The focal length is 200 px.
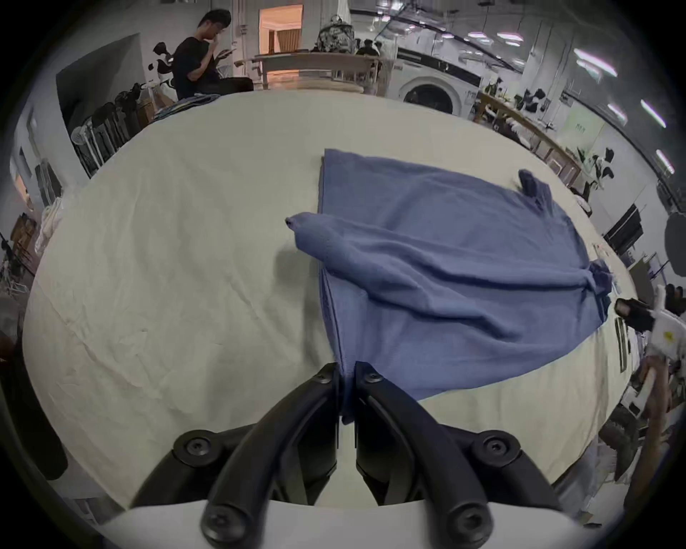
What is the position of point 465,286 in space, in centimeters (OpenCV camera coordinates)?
(13.5, 1.3, 20.0)

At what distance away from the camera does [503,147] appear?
1.710ft

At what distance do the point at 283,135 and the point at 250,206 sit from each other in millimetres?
192

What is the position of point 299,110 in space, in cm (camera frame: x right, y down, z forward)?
(-10.8, -40.8, 39.1)

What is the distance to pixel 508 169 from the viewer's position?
1.295 ft

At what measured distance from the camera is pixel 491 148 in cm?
46.2

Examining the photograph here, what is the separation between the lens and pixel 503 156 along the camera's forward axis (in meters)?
0.447

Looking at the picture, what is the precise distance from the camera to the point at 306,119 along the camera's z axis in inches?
13.97

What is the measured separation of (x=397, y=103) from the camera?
0.561 metres

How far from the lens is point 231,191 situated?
8.87 inches

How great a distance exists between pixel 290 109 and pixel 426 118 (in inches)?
16.48

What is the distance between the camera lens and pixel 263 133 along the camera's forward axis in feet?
1.012

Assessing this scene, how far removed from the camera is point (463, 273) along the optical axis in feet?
0.639

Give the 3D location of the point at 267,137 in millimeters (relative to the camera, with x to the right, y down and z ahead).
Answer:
(-138, -251, 299)
